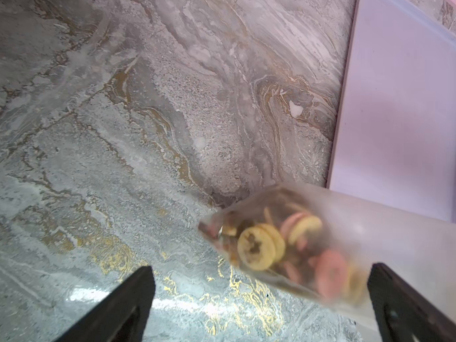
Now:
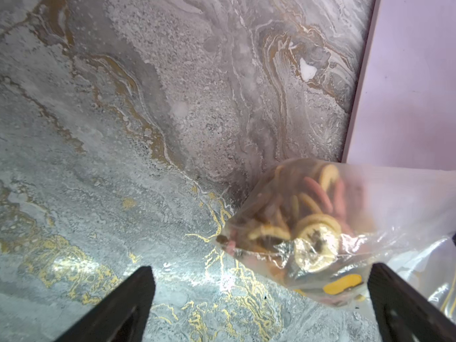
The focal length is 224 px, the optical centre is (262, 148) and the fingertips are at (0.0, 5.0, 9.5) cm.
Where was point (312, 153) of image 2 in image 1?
[302, 174]
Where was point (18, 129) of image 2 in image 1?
[94, 160]
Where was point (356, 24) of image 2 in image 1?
[333, 72]
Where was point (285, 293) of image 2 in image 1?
[284, 293]
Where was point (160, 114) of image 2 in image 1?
[186, 146]
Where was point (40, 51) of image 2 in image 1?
[110, 107]
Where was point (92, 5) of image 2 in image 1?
[143, 75]
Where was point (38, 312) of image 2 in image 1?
[97, 293]
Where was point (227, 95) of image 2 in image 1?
[234, 131]
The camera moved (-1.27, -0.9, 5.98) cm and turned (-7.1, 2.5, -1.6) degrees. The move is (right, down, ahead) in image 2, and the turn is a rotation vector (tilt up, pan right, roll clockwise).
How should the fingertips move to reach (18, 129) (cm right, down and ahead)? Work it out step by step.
In image 1: (94, 160)
Lens distortion: small
Corrected for the turn = (94, 160) rotated by (7.1, -2.5, 1.6) degrees = (78, 127)
Disparity in x = 78 - 18 = 60 px
Pixels from centre = 78 - 262 = -184 px
Depth = (focal length × move right - pixels from centre × move ahead) / disparity = (224 × (-1.27) - (-184) × 5.98) / 60 = (-284.48 - (-1100.32)) / 60 = 815.84 / 60 = 13.6 cm
Right of the camera = (x - centre x) × depth / focal length = (18 - 262) × 13.6 / 224 = -14.8 cm
Down from the camera = (y - centre y) × depth / focal length = (129 - 148) × 13.6 / 224 = -1.2 cm
Offset = (right, down, depth) - fingertips = (-14.8, -1.2, 13.6) - (0.0, 5.0, 9.5) = (-14.8, -6.2, 4.1) cm
Between the fingers? no
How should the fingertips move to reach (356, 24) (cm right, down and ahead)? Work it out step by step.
In image 1: (333, 72)
Lens distortion: small
Corrected for the turn = (333, 72) rotated by (7.1, -2.5, 1.6) degrees = (328, 43)
Disparity in x = 328 - 356 = -28 px
Pixels from centre = 328 - 262 = 66 px
Depth = (focal length × move right - pixels from centre × move ahead) / disparity = (224 × (-1.27) - 66 × 5.98) / (-28) = (-284.48 - 394.68) / (-28) = -679.16 / (-28) = 24.3 cm
Right of the camera ≈ 10.2 cm
Down from the camera ≈ -12.7 cm
Offset = (right, down, depth) - fingertips = (10.2, -12.7, 24.3) - (0.0, 5.0, 9.5) = (10.2, -17.7, 14.8) cm
Between the fingers? no
